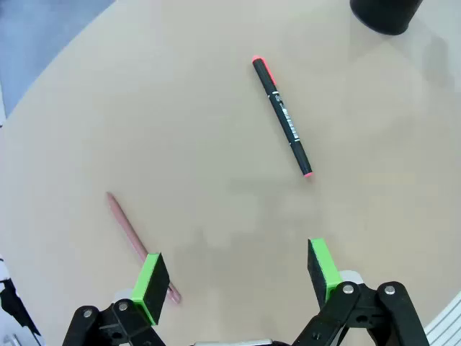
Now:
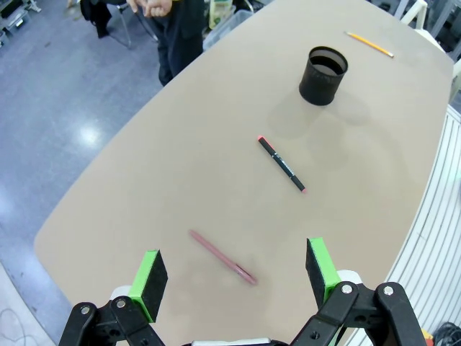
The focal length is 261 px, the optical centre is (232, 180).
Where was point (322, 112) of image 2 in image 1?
[381, 44]
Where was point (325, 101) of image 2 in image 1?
[393, 28]
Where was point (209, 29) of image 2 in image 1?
out of view
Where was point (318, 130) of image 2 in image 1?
[369, 72]
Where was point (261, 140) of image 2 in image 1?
[258, 63]
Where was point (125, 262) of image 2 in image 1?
[39, 211]
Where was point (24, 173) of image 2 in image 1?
hidden
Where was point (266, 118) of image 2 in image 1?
[279, 30]
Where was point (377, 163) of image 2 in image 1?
[453, 164]
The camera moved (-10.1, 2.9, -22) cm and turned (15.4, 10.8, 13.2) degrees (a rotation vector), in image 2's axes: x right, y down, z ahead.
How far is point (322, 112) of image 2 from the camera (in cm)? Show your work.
Same point in image 1: (381, 44)
Lens distortion: too large to triangulate
Depth: about 52.4 cm
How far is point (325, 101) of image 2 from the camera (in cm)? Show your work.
Same point in image 1: (393, 28)
Lens distortion: too large to triangulate
Depth: about 52.0 cm
